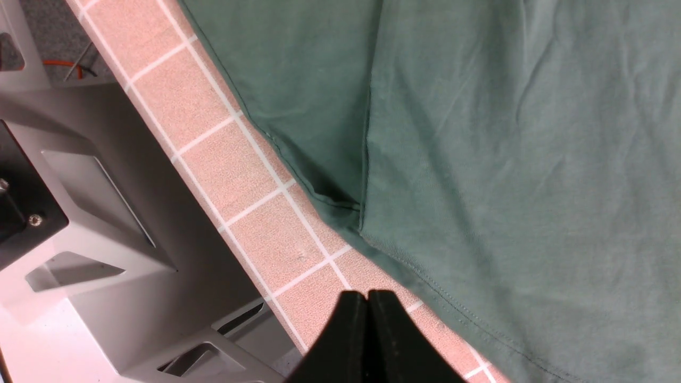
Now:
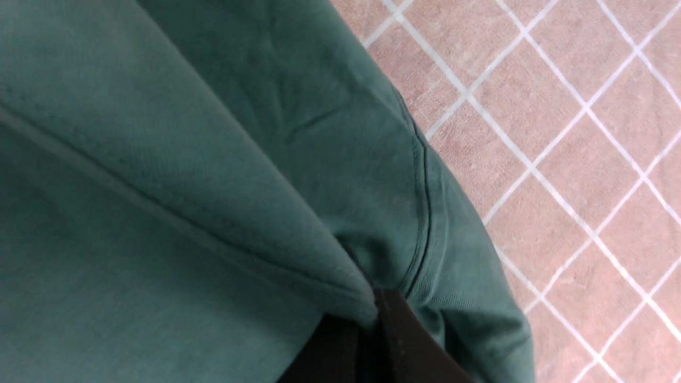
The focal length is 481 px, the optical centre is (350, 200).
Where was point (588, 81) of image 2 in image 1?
out of view
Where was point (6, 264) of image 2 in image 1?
out of view
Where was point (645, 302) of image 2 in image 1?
out of view
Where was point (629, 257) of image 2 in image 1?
out of view
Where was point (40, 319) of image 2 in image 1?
out of view
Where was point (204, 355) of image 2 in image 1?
out of view
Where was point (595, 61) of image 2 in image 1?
out of view
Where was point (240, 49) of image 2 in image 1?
out of view
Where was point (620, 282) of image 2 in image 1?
out of view
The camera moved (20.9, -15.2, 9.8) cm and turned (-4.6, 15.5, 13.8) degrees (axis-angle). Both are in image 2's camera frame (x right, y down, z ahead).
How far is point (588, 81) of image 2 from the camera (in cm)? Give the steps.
Same point in image 1: out of view, so can't triangulate
Depth by eye ~ 23.5 cm
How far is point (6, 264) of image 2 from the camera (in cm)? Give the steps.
Same point in image 1: out of view, so can't triangulate
Depth by eye ~ 15.3 cm
